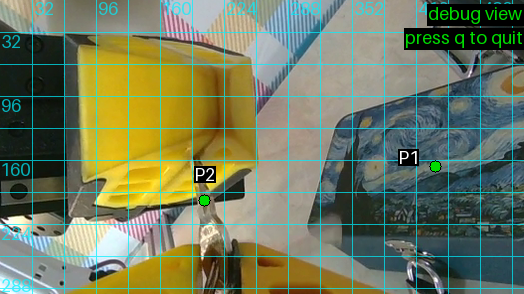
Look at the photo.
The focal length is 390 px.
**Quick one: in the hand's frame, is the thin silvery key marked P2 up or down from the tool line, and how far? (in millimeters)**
up by 15 mm

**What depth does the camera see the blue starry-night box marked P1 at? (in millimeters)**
roughly 271 mm

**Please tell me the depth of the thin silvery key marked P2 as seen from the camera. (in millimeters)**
roughly 92 mm

